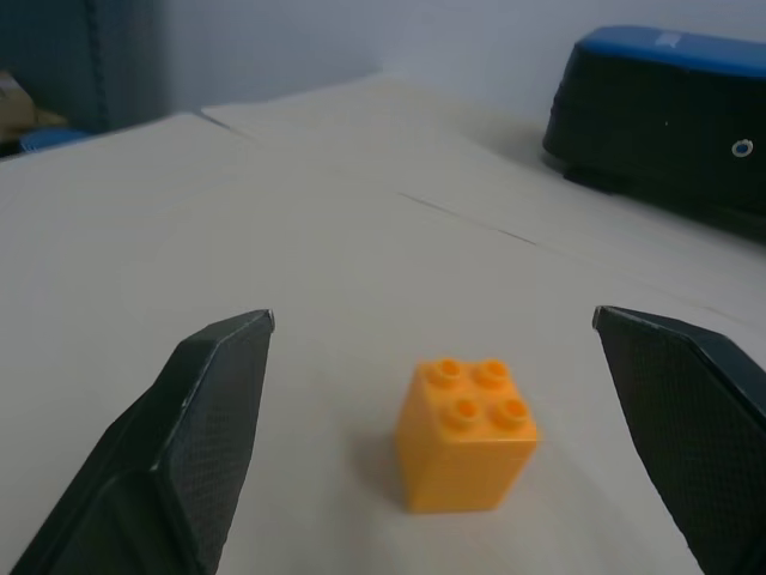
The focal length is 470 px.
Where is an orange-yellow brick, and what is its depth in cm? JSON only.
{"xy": [467, 430], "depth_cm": 12.4}
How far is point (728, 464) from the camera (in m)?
0.064
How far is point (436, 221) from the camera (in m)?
0.306
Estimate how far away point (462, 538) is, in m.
0.133
